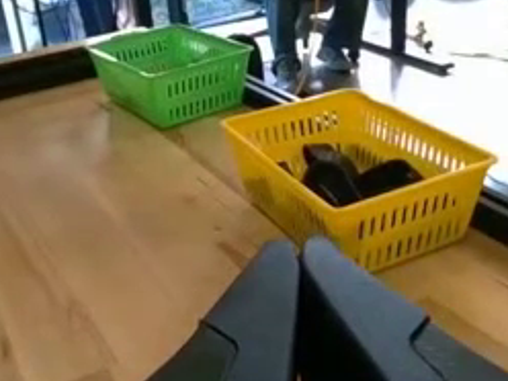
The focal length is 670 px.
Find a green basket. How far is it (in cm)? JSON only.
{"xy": [191, 68], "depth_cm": 59.3}
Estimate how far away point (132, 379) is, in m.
0.32
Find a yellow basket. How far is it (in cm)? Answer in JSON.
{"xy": [410, 222], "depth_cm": 37.4}
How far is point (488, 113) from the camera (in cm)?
267.9
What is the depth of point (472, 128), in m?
2.57
